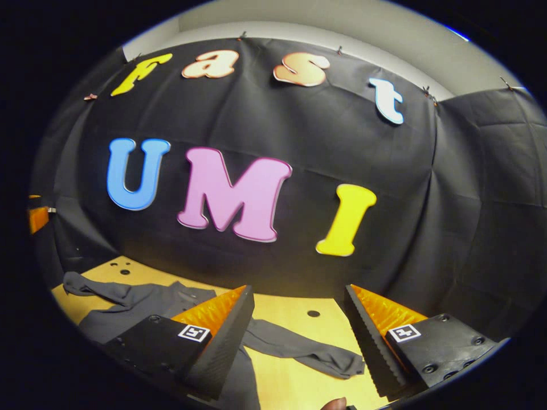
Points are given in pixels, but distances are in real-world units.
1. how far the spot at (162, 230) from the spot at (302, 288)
65.7 cm
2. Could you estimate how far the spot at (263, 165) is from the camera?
59.8 cm
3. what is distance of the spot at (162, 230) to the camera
63.2 cm
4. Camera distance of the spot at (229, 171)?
60.7 cm
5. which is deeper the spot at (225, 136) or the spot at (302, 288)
The spot at (302, 288)
